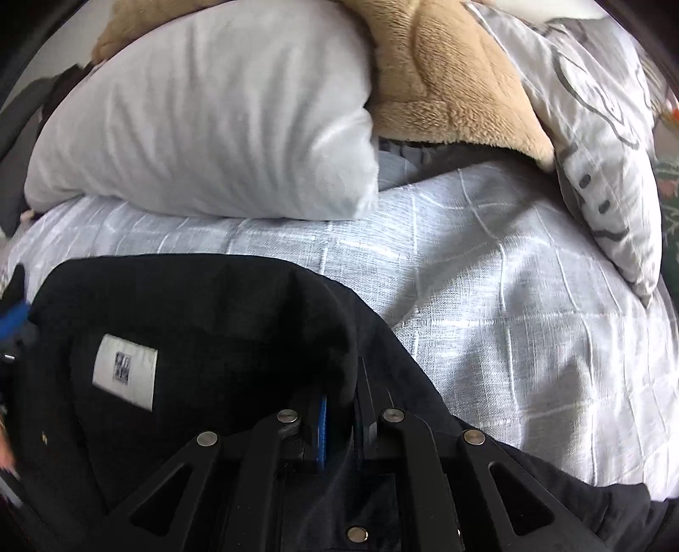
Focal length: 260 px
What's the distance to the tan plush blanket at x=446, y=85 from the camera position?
I'd estimate 11.7 centimeters.
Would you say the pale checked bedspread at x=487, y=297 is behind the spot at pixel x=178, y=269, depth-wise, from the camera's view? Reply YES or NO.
YES.
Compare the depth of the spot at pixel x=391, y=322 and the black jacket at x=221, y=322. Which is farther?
That would be the spot at pixel x=391, y=322.
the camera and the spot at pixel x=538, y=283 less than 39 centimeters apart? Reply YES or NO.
YES.
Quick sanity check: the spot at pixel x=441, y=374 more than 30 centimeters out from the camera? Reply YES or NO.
NO.
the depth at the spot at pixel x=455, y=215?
It's roughly 21.7 centimeters from the lens.
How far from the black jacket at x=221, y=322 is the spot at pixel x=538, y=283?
Roughly 23.4 centimeters in a straight line.
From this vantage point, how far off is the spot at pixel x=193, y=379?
The depth is 12.9 centimeters.
